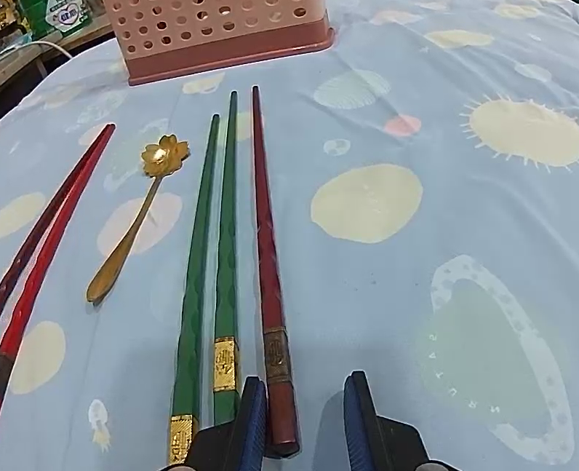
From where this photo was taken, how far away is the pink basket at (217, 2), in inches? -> The pink basket at (217, 2) sits about 12.6 in away.
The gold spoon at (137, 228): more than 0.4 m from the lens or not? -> No.
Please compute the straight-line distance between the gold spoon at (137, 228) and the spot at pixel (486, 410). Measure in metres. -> About 0.168 m apart.
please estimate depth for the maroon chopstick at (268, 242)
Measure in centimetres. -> Close to 17.3 cm.
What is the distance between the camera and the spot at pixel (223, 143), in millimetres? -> That's 247 mm.
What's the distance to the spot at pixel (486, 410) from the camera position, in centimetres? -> Around 10.7 cm.
